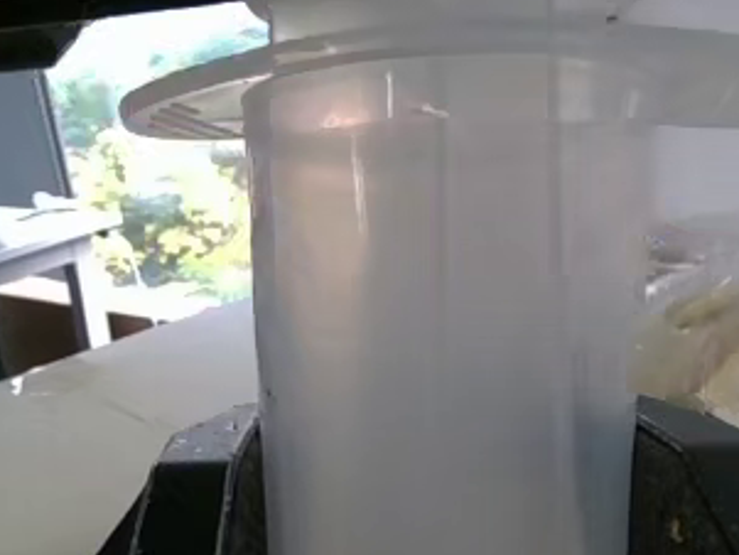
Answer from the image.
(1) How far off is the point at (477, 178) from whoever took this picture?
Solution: 7.5cm from the camera.
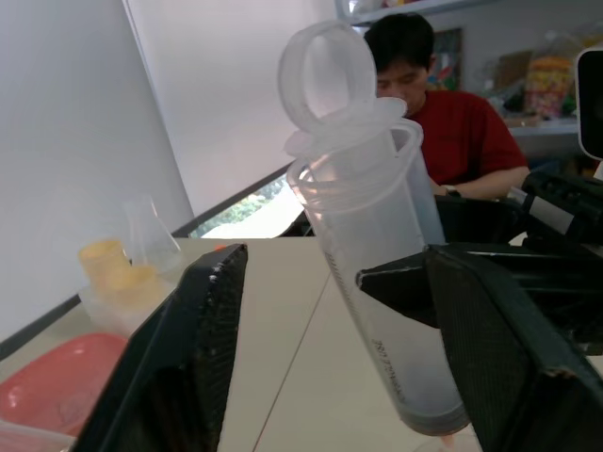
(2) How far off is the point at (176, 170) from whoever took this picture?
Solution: 95.4cm from the camera.
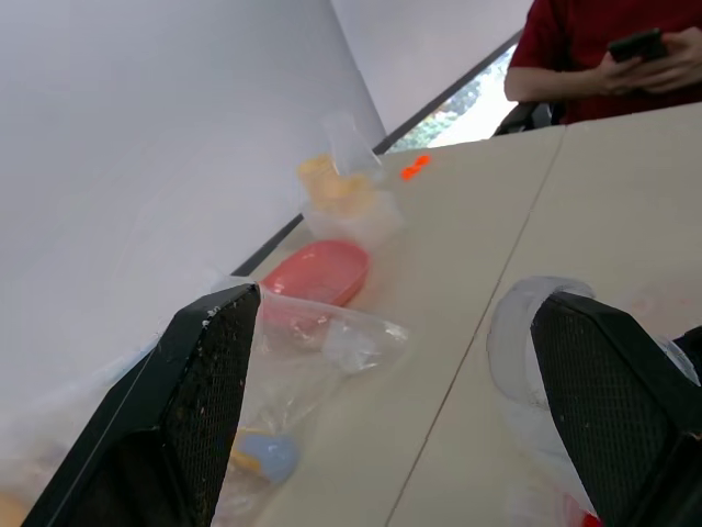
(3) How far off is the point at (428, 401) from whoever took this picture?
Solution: 34.5cm from the camera.
